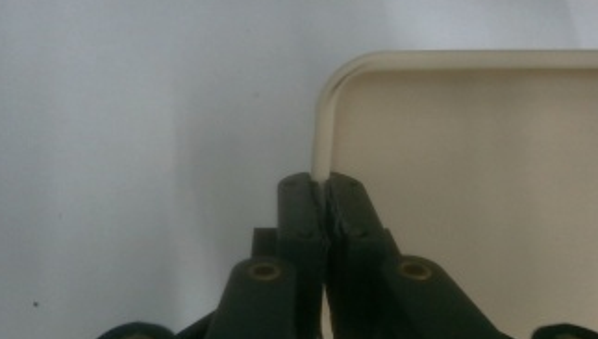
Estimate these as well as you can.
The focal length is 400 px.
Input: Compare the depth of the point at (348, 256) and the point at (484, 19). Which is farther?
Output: The point at (484, 19)
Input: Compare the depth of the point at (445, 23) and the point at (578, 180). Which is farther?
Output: The point at (445, 23)
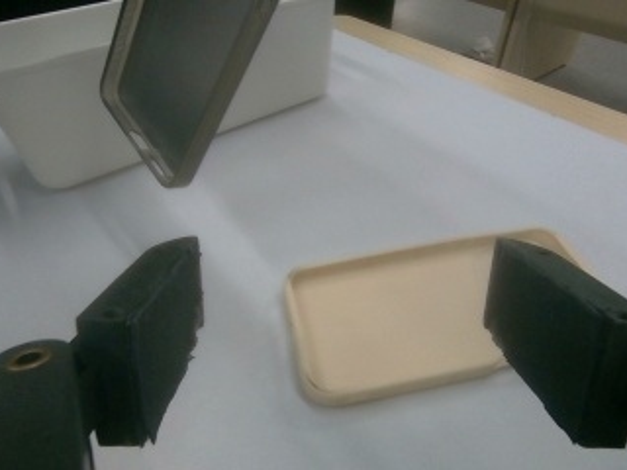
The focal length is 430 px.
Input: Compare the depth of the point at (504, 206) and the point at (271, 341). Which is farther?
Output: The point at (504, 206)
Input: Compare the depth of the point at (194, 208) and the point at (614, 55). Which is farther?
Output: The point at (614, 55)
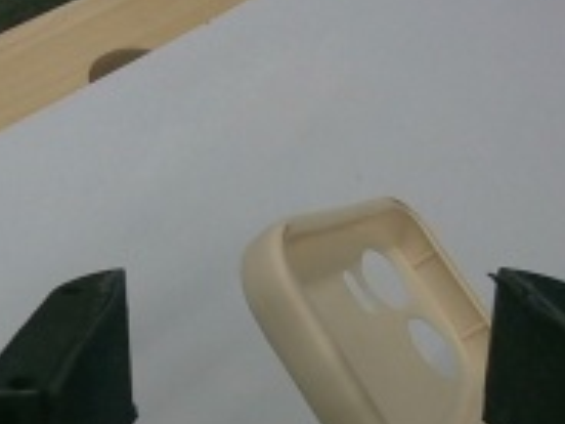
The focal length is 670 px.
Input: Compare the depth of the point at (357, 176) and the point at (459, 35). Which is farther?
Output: The point at (459, 35)
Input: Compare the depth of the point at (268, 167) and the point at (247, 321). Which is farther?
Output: The point at (268, 167)
